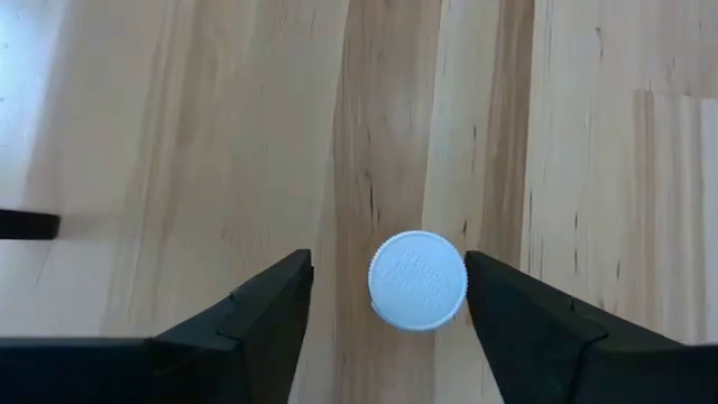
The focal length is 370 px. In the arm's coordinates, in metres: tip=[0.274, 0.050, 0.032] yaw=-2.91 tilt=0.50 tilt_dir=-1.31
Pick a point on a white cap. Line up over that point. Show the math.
White cap: at (417, 269)
Spot straight below the gripper: (395, 268)
Offset right in the image ~ 0.004 m
Offset up in the image ~ 0.000 m
Image right, in the arm's axes = (cos(yaw), sin(yaw)) = (cos(-2.91), sin(-2.91)) = (-0.973, -0.230)
Image up, in the arm's axes = (-sin(yaw), cos(yaw)) = (0.230, -0.973)
Move = offset right * image right + offset up * image up = 0.004 * (-0.973, -0.230) + 0.000 * (0.230, -0.973) = (-0.004, -0.001) m
Target = tip + move = (0.274, 0.050) + (-0.004, -0.001) = (0.270, 0.049) m
Distance to move = sqrt((-0.004)**2 + (-0.001)**2) = 0.004 m
Lined up before moving (within 0.02 m)? 0.004 < 0.02, so yes
